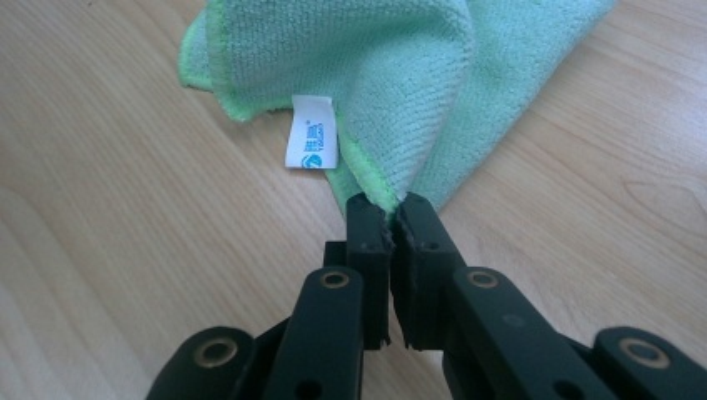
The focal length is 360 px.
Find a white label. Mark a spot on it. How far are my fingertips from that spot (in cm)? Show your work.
Where the fingertips would meet: pixel (381, 220), depth ≈ 11.2 cm
White label: pixel (309, 142), depth ≈ 13.0 cm
Forward = object depth - fingertip depth = 13.0 - 11.2 = 1.8 cm
Right of the fingertips ≈ -2.4 cm
Down from the fingertips ≈ -2.7 cm
Total distance = √(forward² + right² + down²) = √(1.8² + (-2.4)² + (-2.7)²) = 4.0 cm
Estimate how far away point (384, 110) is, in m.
0.098
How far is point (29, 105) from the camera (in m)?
0.172
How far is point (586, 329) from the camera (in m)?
0.108
